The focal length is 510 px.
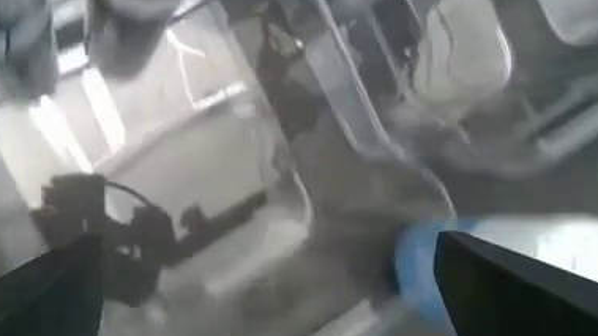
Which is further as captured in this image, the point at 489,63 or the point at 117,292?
the point at 489,63

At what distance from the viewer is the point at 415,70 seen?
351mm

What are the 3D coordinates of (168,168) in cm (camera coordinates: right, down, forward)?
(-7.5, 0.0, 28.4)

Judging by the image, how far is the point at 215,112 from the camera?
0.972 feet

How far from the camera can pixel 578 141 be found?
1.325 ft

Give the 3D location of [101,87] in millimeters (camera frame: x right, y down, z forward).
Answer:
(-109, -45, 271)

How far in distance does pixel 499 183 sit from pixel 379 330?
0.132 m

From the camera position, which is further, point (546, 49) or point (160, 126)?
point (546, 49)

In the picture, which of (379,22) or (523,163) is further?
(523,163)

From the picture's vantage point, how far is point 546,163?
0.392 meters

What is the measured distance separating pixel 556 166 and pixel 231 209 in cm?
24.3

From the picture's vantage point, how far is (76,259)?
0.089m

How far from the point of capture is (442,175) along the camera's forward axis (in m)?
0.357

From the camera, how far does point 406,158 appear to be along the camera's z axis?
34.6cm

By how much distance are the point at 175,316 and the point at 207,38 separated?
162 mm

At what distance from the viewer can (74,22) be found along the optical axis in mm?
265

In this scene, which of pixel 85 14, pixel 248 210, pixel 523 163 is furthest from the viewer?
pixel 523 163

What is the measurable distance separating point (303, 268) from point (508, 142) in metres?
0.174

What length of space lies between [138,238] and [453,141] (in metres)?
0.217

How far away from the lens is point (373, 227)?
336 mm

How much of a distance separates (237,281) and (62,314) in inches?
8.70

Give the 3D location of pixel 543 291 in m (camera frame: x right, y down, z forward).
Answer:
(0.036, 0.018, 0.082)

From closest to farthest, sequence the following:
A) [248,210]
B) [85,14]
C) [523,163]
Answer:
[85,14] < [248,210] < [523,163]
